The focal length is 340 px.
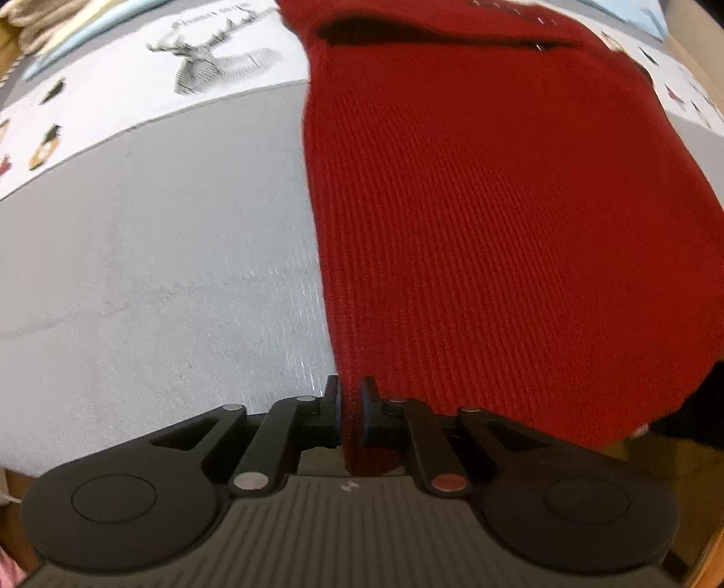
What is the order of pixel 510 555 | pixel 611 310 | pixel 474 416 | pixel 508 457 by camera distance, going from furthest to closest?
1. pixel 611 310
2. pixel 474 416
3. pixel 508 457
4. pixel 510 555

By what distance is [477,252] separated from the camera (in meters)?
0.200

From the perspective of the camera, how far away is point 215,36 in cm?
31.4

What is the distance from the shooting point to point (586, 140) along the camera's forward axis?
0.812 feet

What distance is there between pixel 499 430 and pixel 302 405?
0.060 m

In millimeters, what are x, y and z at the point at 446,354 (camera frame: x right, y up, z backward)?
(48, -27, -172)

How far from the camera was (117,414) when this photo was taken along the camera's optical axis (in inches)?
7.39

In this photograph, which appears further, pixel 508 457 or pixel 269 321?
pixel 269 321

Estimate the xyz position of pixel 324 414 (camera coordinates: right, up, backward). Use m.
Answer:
(-0.010, -0.035, -0.102)

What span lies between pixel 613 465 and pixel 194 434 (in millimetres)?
105

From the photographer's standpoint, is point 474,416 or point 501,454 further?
point 474,416

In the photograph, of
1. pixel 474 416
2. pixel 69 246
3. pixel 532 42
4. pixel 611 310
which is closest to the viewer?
pixel 474 416

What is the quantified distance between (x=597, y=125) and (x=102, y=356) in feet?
1.688

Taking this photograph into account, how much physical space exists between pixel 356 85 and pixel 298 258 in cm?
17.1

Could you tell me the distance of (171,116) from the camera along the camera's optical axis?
26.7 cm

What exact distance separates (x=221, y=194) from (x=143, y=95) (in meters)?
0.219

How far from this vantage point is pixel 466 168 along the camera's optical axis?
22.2 centimetres

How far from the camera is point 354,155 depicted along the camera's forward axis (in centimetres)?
21.8

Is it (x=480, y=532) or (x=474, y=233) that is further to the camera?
(x=474, y=233)

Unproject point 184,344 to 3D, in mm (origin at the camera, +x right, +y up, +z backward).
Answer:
(-114, -28, -204)

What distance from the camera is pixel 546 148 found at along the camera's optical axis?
238mm

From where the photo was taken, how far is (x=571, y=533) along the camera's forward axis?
40mm

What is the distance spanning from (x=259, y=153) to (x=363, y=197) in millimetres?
109
